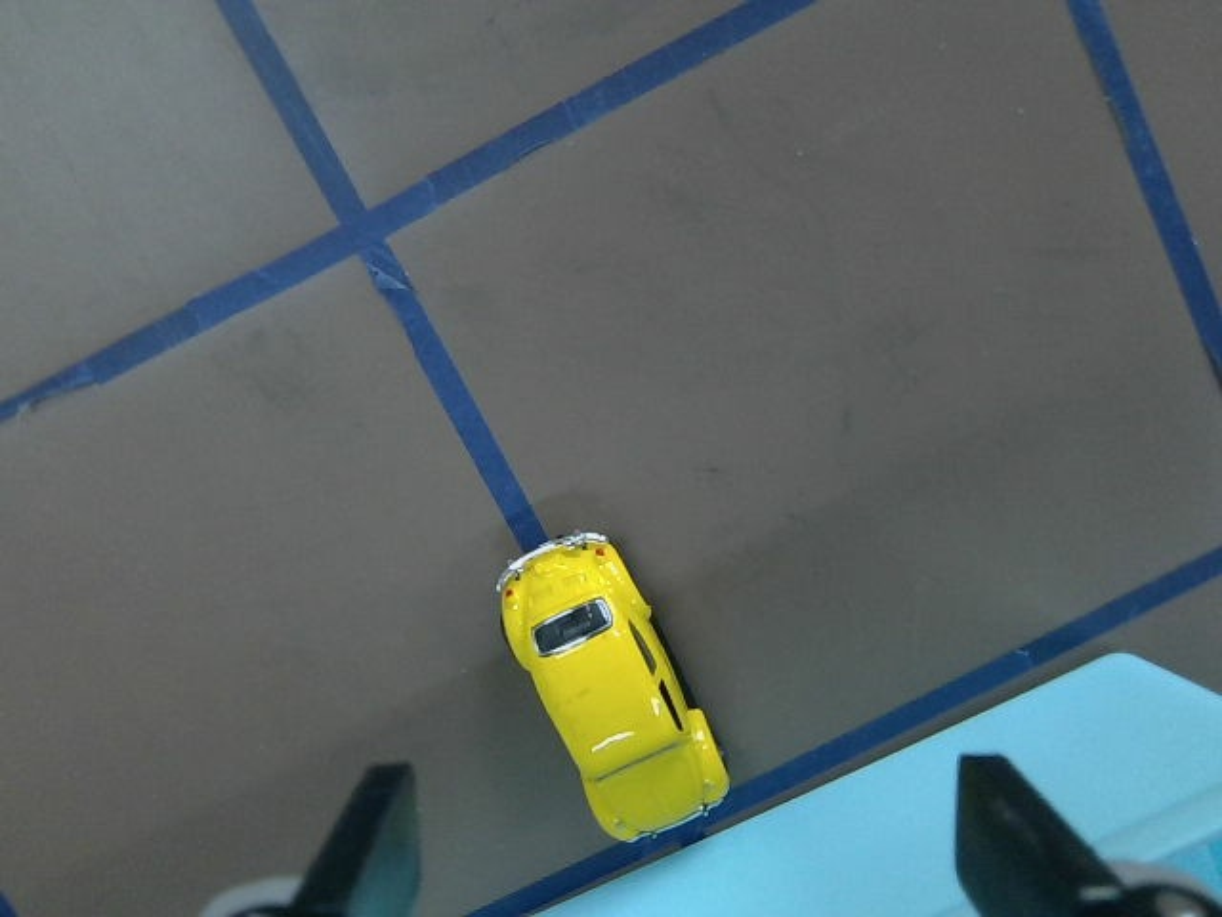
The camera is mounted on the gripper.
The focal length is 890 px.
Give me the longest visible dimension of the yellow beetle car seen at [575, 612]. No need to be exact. Based on the photo, the length of the yellow beetle car seen at [575, 612] is estimated at 10 cm.
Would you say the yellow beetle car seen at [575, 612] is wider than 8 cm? Nope.
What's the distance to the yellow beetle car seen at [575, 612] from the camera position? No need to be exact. In this image, the depth of the yellow beetle car seen at [575, 612] is roughly 28 cm.
